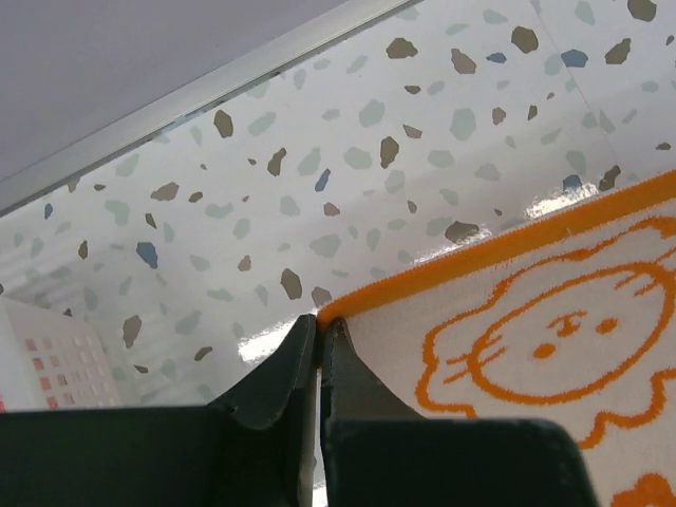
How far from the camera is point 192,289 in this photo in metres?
0.275

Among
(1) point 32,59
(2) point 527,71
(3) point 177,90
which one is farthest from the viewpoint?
(3) point 177,90

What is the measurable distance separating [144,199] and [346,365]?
24.3 centimetres

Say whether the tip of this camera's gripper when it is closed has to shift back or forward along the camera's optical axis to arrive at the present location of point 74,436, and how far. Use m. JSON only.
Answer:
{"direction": "back", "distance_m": 0.116}

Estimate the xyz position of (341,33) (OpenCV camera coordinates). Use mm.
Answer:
(-2, -151, 276)

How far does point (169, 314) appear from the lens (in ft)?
0.904

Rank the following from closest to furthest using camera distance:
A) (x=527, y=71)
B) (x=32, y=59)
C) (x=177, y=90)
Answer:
(x=32, y=59) → (x=527, y=71) → (x=177, y=90)

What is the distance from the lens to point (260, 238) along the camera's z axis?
271 millimetres

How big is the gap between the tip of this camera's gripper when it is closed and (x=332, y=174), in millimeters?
143

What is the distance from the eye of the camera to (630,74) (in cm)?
24.8

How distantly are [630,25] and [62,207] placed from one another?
0.394 meters

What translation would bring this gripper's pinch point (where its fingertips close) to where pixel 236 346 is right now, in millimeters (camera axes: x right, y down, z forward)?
(-63, 34, 120)

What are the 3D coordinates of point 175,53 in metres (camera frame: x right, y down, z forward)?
(-0.109, -0.132, 0.264)

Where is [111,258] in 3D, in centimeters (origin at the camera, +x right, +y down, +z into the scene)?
(-16.2, 0.1, 28.4)

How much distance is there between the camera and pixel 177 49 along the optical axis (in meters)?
0.262

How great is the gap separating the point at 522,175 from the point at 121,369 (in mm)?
291

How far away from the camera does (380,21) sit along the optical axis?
0.271m

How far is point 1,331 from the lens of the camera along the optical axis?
181 mm

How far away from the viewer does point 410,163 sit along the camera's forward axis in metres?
0.262

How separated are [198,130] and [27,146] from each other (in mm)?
122

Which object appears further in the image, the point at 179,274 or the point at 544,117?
the point at 179,274

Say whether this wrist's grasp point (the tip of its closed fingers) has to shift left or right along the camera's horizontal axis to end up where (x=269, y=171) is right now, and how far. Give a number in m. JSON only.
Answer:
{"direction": "left", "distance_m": 0.042}

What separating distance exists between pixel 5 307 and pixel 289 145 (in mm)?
177

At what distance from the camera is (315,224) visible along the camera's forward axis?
0.876ft

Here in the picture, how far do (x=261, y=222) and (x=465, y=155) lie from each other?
0.137 meters

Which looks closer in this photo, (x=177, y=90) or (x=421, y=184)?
(x=421, y=184)

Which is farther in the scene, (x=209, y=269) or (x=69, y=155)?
(x=69, y=155)
